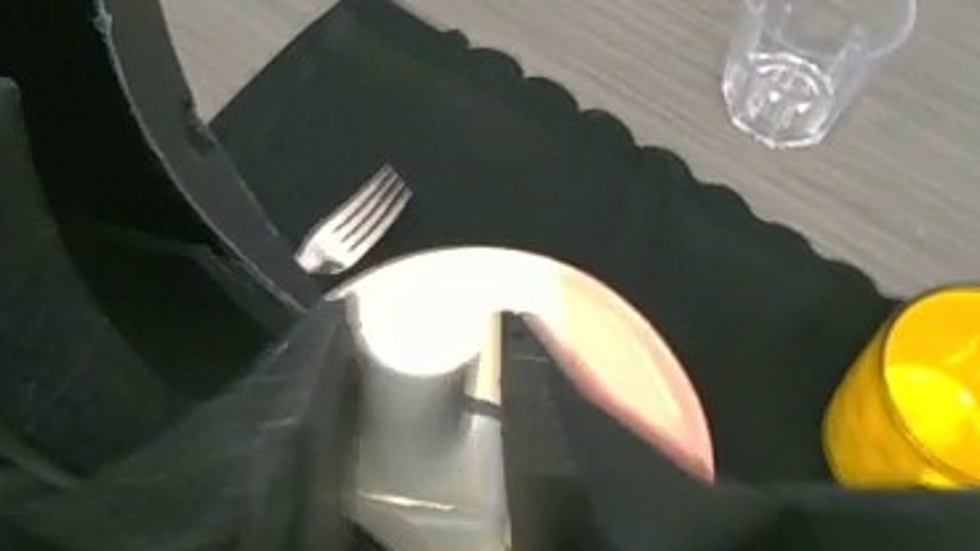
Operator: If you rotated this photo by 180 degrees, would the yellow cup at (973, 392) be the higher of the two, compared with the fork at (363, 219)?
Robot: yes
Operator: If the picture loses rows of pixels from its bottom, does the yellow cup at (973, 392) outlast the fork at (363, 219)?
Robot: no
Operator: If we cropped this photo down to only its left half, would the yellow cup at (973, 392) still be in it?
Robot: no
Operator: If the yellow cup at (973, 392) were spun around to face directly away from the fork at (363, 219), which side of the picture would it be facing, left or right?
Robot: right
